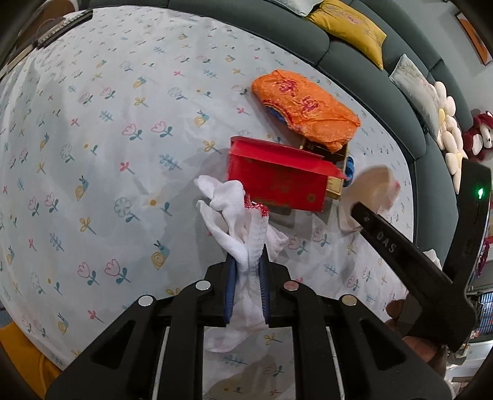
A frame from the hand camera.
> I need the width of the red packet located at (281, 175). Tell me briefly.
Looks like 52 mm.
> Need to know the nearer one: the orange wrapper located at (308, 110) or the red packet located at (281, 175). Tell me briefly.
That's the red packet.
